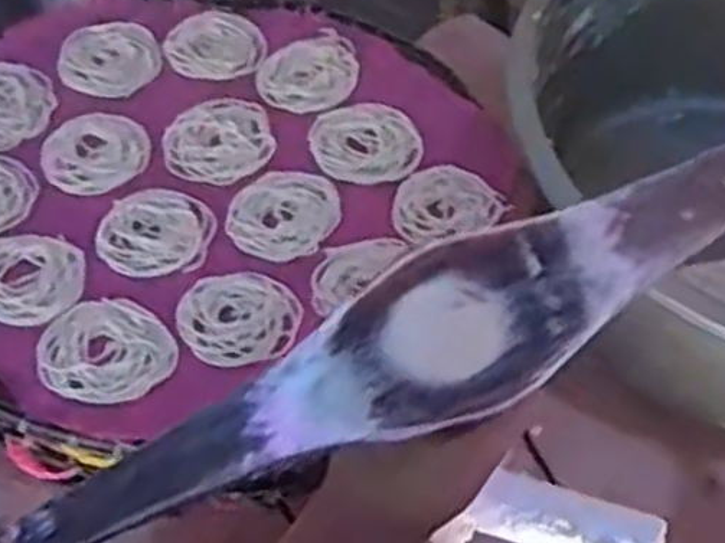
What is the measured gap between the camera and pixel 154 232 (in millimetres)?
691

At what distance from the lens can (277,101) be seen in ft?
2.53

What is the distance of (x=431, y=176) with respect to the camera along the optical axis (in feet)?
2.37

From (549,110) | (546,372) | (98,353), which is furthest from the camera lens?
(549,110)

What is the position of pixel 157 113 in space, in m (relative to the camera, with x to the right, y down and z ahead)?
(-0.149, -0.115, 0.756)

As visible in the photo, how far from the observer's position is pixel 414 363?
1.164ft

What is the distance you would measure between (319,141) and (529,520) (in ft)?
1.11

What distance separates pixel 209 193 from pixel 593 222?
397 mm

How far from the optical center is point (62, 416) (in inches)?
23.57

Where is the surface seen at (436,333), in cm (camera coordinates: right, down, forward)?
(2.5, 2.1, 36.1)

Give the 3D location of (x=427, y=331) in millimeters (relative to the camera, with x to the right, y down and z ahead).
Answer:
(22, 21, 362)

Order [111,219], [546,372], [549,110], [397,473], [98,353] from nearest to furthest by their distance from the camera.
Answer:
1. [546,372]
2. [397,473]
3. [98,353]
4. [111,219]
5. [549,110]

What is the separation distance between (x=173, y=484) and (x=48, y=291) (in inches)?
13.50

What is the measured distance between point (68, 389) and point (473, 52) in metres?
0.53

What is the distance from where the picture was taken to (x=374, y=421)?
347mm

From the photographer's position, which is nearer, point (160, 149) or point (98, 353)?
point (98, 353)

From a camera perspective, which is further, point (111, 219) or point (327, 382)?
point (111, 219)

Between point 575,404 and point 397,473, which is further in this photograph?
point 575,404

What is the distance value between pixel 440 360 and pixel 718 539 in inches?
16.80

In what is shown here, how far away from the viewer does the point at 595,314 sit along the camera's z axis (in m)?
0.35

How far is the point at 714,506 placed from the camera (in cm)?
71.2

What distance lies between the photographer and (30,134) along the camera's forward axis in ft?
2.42

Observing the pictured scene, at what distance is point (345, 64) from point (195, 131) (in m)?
0.13
